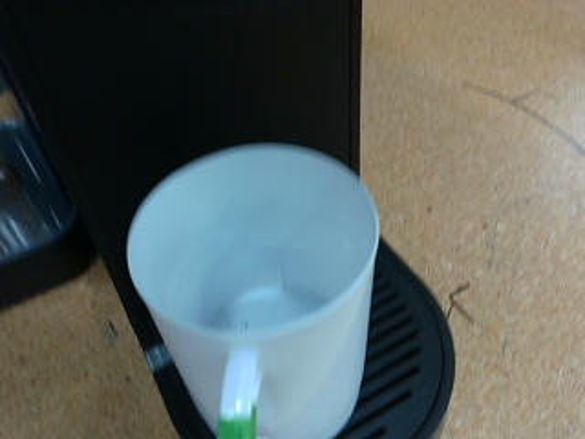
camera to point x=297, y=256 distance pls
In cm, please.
21.9 cm
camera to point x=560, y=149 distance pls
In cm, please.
35.0 cm
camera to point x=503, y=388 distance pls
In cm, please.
24.3 cm
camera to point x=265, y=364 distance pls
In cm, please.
14.8 cm
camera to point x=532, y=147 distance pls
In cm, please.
35.2 cm
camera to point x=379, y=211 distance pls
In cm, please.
32.2 cm
